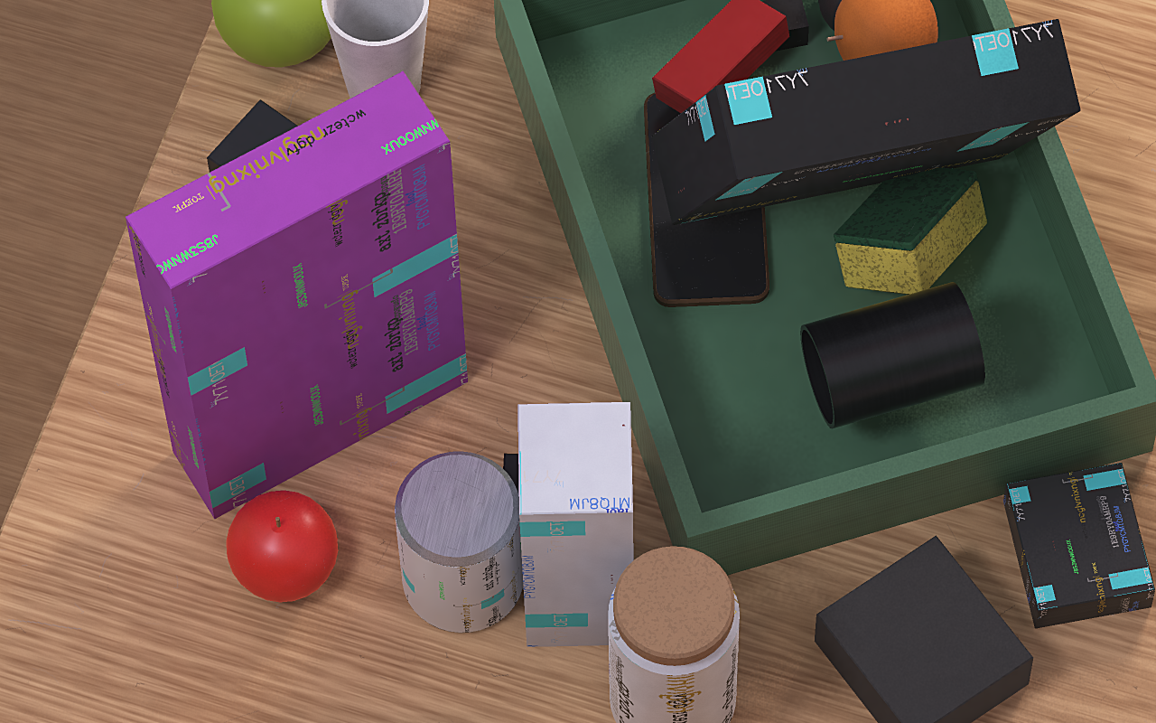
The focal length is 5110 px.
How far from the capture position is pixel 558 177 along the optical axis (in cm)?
315.5

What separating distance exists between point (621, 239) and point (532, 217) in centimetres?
5.9

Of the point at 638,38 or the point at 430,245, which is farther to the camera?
the point at 638,38

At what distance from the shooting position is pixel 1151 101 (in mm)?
3241

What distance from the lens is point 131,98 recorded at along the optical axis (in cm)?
425.0

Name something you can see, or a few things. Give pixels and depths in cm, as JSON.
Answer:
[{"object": "box", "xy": [1078, 545], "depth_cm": 307.9}, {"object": "mug", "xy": [892, 355], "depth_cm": 306.1}]

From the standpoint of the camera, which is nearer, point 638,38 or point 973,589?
point 973,589

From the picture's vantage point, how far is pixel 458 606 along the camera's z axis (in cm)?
304.9

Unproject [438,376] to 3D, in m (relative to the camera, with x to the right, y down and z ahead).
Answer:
(-0.085, 0.009, 3.131)

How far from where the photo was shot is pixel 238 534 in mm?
3062

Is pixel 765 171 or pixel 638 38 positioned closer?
pixel 765 171

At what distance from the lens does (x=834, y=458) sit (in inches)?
123.38

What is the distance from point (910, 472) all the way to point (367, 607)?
34.0cm

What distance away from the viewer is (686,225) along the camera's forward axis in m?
3.195

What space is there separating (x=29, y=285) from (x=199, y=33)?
0.879 ft

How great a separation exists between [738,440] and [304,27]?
1.244 ft

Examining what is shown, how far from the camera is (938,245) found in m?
3.127

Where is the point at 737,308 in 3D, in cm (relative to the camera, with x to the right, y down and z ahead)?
(9.9, -3.3, 317.9)
